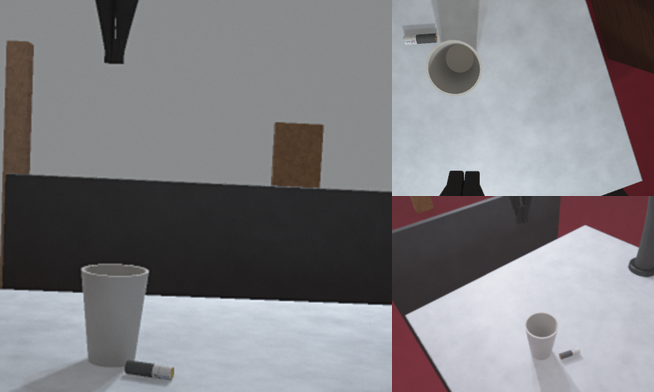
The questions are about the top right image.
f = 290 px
Distance from the claw tips to the battery @ (420, 38) is estimated at 328 mm.
Measured along the approach axis, the fingertips are short of the cup @ (454, 68) by 321 mm.
In the eye-in-hand camera, the up/down gap between the gripper's aim and the cup @ (454, 68) is 13 mm up.
